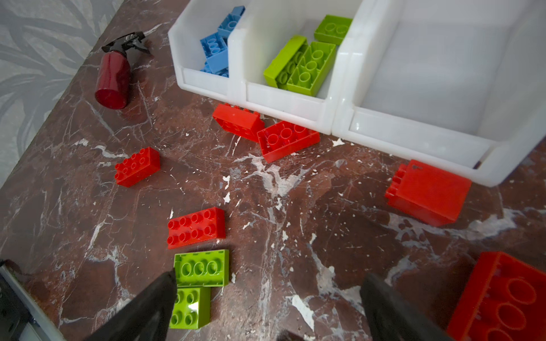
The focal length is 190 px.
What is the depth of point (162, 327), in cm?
8.3
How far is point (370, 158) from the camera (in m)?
0.194
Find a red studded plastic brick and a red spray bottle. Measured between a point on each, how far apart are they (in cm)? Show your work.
Red studded plastic brick: at (200, 226), depth ~ 21.2 cm
Red spray bottle: at (114, 71), depth ~ 36.7 cm
Offset across the image ~ 31.9 cm
Depth offset = 36.7 - 21.2 = 15.5 cm
Total distance = sqrt(offset across the image**2 + depth offset**2) = sqrt(31.9**2 + 15.5**2) = 35.5 cm
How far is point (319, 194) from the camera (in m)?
0.199
